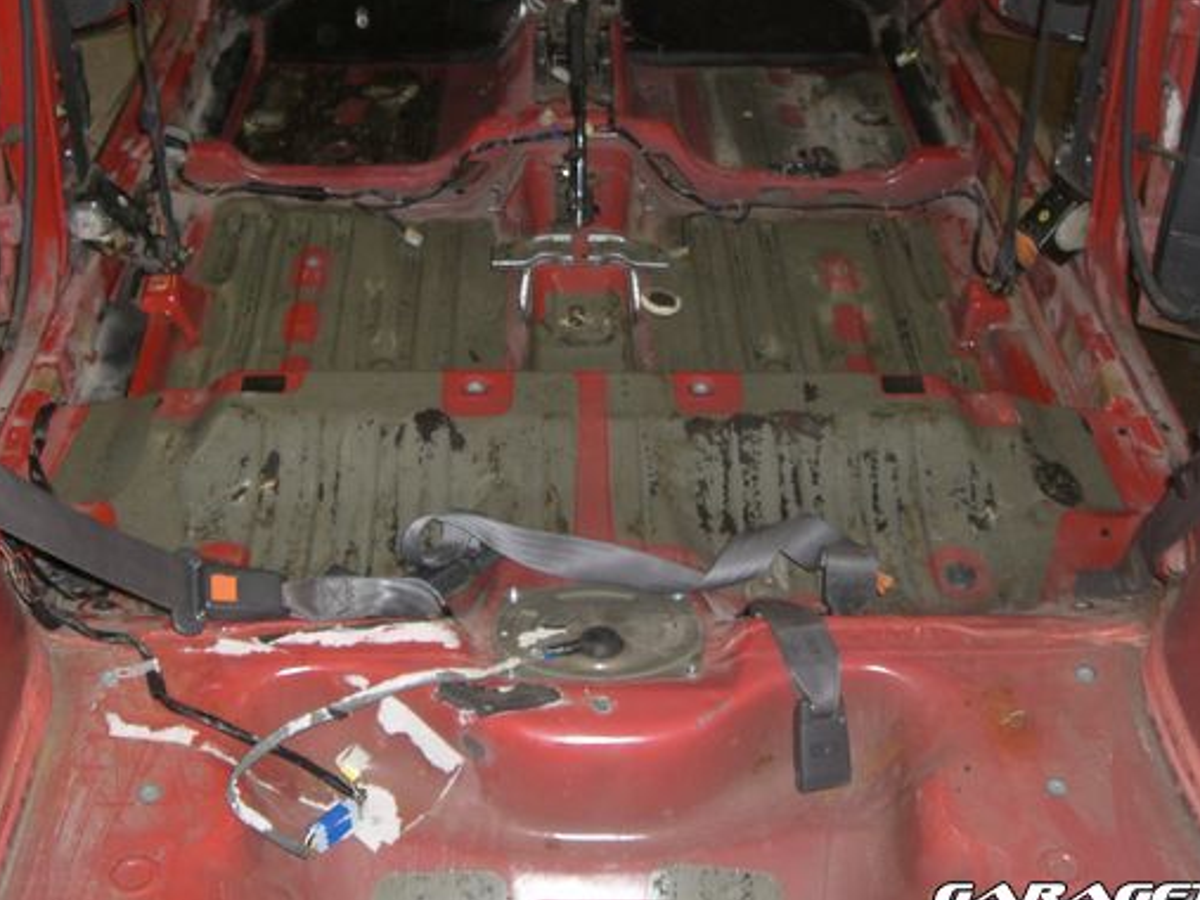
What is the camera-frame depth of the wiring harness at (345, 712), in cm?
138.5
